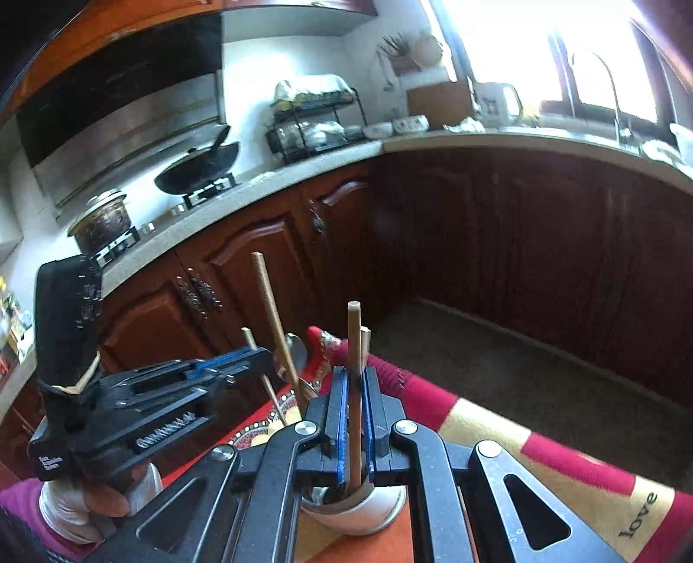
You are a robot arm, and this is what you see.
What's the spatial distance between the surface at (180,270) and the surface at (296,146)? Reply in plain English.
About 844 mm.

Where along the depth axis is the surface at (194,278), counting from the camera? Reply in plain English.
614 mm.

Distance of the surface at (332,160) from camera < 2000 mm? True or false?
True.

Looking at this photo, is the surface at (180,270) farther from the camera than the surface at (299,199)? True or false?
False.

